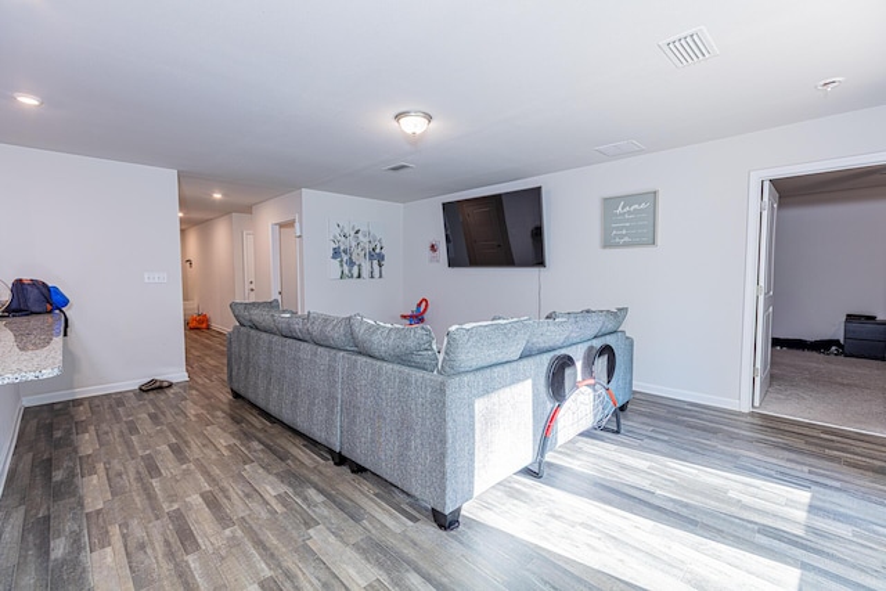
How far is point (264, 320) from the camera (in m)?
3.245
